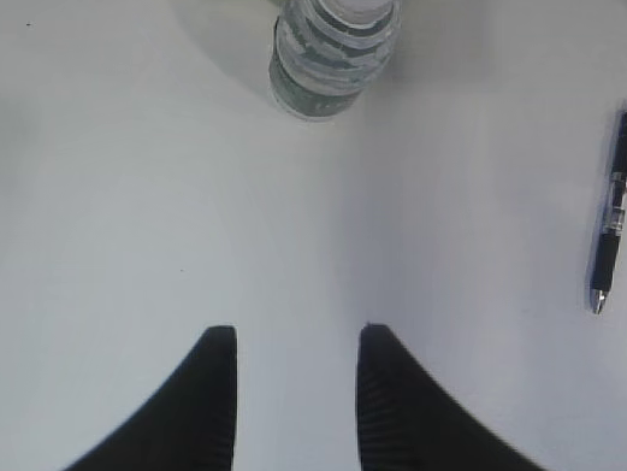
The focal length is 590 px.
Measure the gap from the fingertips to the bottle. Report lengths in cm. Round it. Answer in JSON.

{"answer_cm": 18}

